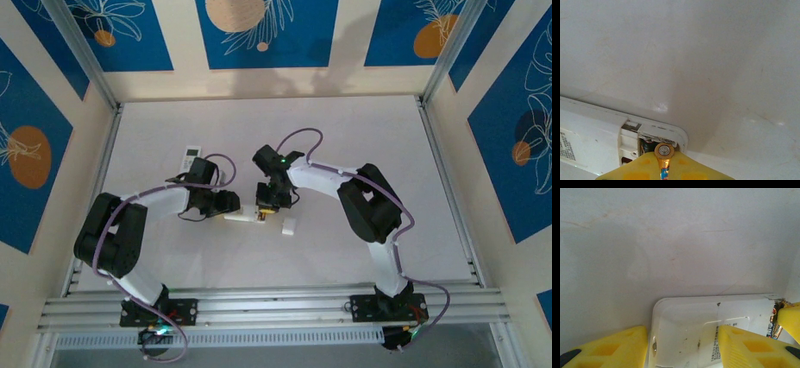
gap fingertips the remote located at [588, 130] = 1.9 inches.
